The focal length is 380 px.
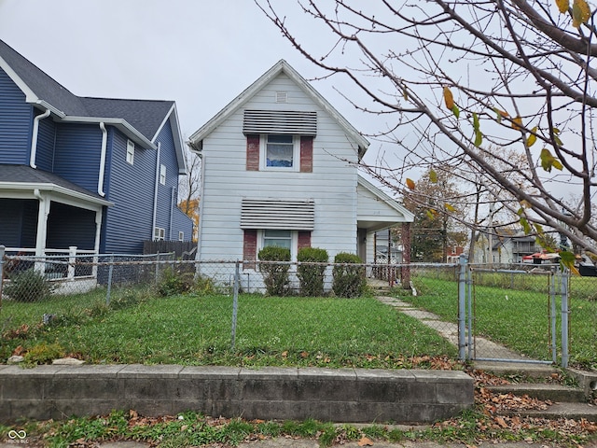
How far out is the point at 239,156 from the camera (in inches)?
478

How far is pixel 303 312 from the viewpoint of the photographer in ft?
24.3

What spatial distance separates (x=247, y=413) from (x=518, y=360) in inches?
132

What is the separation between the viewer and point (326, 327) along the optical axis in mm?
6289

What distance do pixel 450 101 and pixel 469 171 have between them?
94 cm

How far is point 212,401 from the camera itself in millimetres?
4172

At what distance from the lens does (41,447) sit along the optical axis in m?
3.60

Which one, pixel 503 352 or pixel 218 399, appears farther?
pixel 503 352

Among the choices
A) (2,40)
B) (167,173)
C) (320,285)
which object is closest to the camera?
(320,285)

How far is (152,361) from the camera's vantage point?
457cm

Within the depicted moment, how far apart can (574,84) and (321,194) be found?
32.8ft

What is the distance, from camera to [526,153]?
1.96 metres

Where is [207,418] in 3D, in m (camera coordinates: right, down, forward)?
(-0.97, 2.07, 4.10)

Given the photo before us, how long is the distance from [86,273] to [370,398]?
11614mm

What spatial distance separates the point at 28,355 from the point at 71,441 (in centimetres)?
135

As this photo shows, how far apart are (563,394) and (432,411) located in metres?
1.64

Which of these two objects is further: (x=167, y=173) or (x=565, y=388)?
(x=167, y=173)

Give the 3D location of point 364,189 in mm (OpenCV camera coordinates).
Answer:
(2187, -1163, 12797)

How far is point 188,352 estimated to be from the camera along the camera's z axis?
4879mm

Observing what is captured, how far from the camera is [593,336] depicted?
6.24 metres

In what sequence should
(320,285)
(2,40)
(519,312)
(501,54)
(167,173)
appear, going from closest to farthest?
(501,54) → (519,312) → (320,285) → (2,40) → (167,173)

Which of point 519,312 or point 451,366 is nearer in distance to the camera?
point 451,366

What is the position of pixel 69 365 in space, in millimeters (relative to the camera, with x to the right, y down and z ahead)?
(-2608, 1610, 4383)
